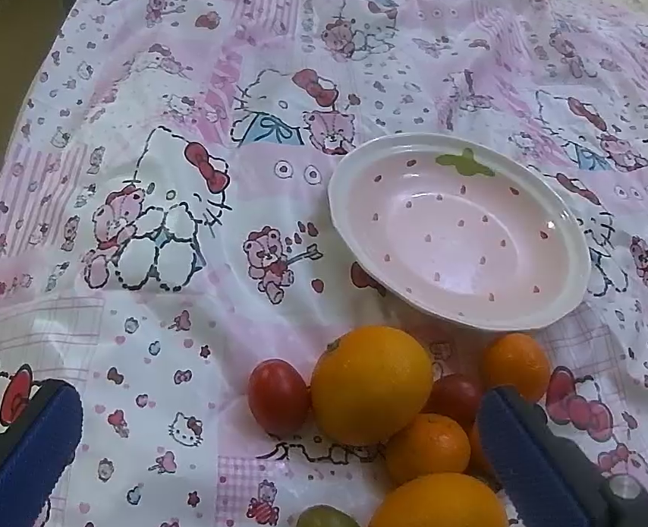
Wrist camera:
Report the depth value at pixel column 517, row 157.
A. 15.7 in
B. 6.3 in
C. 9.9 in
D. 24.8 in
A
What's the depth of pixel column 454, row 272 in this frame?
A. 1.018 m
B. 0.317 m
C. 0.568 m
B
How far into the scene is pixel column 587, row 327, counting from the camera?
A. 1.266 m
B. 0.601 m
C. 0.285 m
C
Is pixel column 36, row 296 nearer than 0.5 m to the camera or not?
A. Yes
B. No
A
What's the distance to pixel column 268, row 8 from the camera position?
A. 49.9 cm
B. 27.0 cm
A
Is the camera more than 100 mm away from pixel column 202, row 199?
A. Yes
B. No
A
